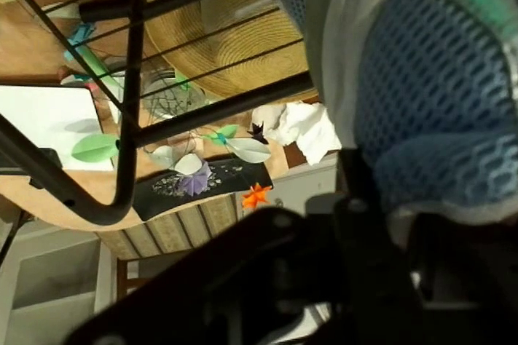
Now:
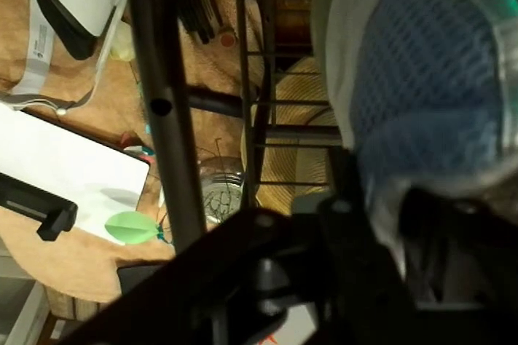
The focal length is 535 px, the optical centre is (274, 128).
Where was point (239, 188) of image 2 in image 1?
[175, 80]
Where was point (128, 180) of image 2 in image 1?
[80, 109]
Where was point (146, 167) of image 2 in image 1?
[88, 92]
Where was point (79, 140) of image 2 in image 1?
[23, 91]
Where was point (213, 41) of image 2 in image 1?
out of view
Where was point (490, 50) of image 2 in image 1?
moved
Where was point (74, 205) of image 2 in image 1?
[52, 150]
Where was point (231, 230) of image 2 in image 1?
on the gripper
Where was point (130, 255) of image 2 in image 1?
hidden
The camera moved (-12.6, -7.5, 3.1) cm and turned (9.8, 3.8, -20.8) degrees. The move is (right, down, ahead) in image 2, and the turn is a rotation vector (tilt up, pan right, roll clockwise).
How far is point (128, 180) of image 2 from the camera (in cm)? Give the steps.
In image 1: (80, 109)
Lens distortion: small
Without the rotation = (80, 109) rotated by (-9.8, -3.8, 20.8) degrees = (44, 123)
Shift in x = 44 - 128 = -84 px
Pixels from centre = 44 - 274 = -230 px
Depth = (focal length × move right - pixels from centre × move ahead) / shift = (535 × (-12.6) - (-230) × 3.1) / (-84) = (-6741 - (-713)) / (-84) = -6028 / (-84) = 71.8 cm
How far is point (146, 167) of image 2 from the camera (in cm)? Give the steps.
In image 1: (88, 92)
Lens distortion: small
Without the rotation = (88, 92) rotated by (-9.8, -3.8, 20.8) degrees = (59, 111)
Shift in x = 59 - 146 = -87 px
Pixels from centre = 59 - 274 = -215 px
Depth = (focal length × move right - pixels from centre × move ahead) / shift = (535 × (-12.6) - (-215) × 3.1) / (-87) = (-6741 - (-666.5)) / (-87) = -6074.5 / (-87) = 69.8 cm
